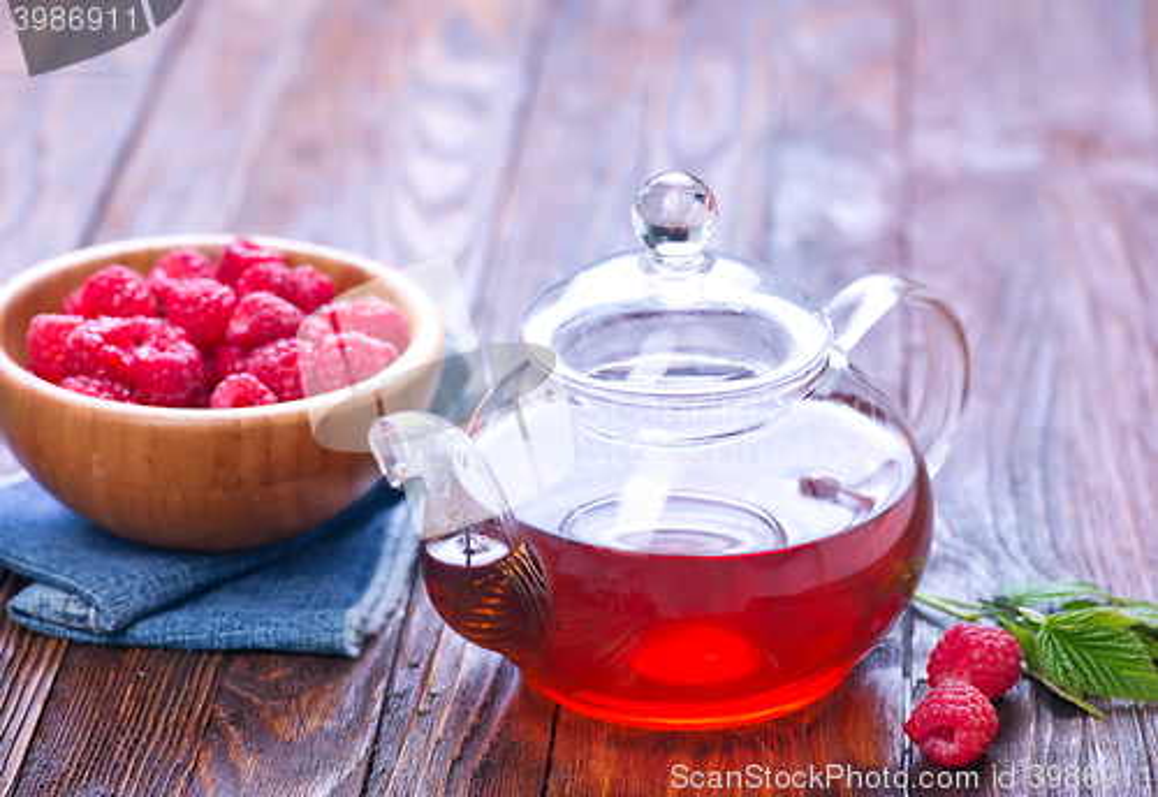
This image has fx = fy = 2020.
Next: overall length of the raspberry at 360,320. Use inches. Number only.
1.2

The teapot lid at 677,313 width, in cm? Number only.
7.8

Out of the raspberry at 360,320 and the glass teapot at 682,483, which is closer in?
glass teapot

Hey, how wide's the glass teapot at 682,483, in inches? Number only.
6.0

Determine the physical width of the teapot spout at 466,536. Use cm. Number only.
2.5

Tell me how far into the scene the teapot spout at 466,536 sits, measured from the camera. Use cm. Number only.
51.5

